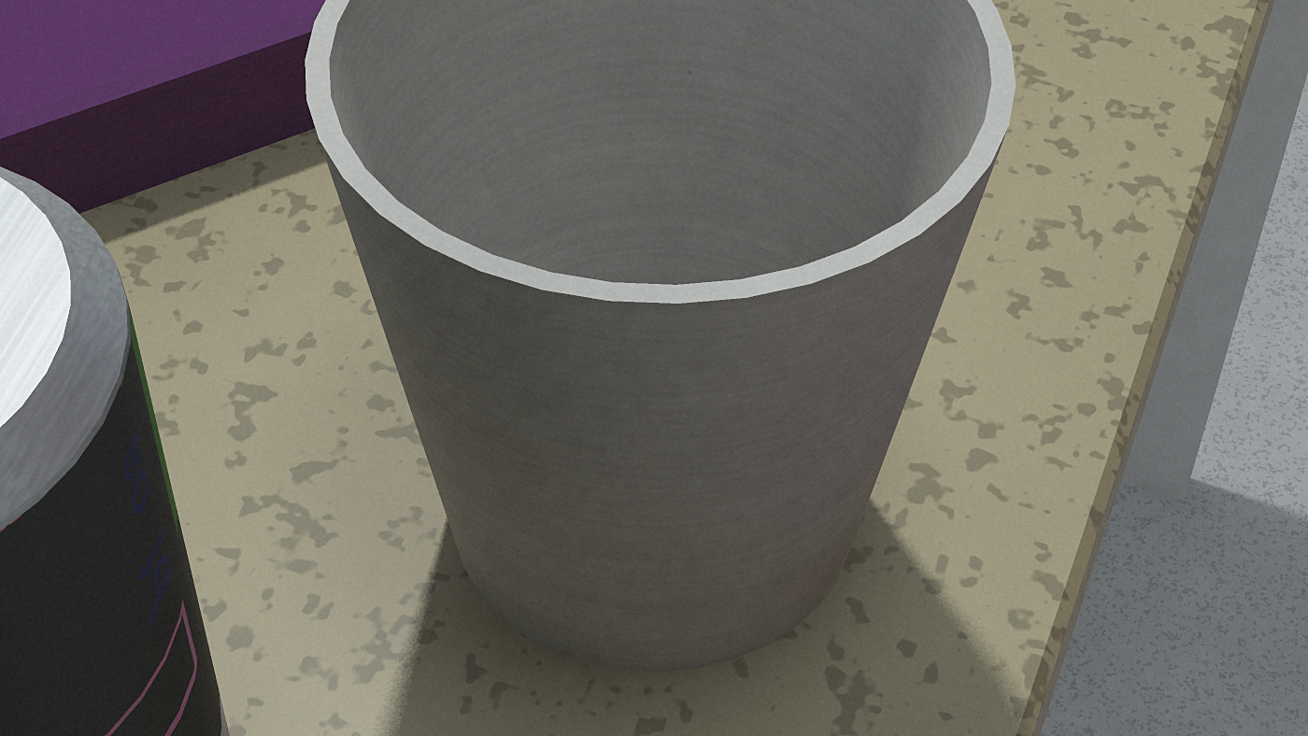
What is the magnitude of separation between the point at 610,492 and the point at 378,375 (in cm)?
9.1

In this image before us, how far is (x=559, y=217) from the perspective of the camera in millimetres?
336

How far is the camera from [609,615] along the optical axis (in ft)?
1.009

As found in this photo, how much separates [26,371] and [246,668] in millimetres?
150

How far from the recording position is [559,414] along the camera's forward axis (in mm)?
268

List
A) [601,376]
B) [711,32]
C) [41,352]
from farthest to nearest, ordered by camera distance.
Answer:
[711,32] → [601,376] → [41,352]

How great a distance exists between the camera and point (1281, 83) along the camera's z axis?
1164mm

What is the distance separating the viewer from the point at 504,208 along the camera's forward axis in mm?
329

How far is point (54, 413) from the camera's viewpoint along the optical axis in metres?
0.176

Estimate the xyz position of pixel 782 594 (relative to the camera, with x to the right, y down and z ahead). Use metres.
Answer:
(0.018, 0.032, 0.312)

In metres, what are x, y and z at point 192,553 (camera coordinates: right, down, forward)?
(-0.070, 0.028, 0.334)

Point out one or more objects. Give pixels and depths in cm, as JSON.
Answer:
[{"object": "cup", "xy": [669, 167], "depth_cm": 33.5}]

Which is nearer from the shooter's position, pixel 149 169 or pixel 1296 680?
pixel 149 169

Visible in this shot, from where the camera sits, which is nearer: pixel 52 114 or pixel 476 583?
pixel 476 583

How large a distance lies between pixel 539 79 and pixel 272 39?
8.4cm

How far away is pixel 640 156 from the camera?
1.095 ft

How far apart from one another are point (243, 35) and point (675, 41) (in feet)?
0.411

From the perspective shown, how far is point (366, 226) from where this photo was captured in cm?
26.3
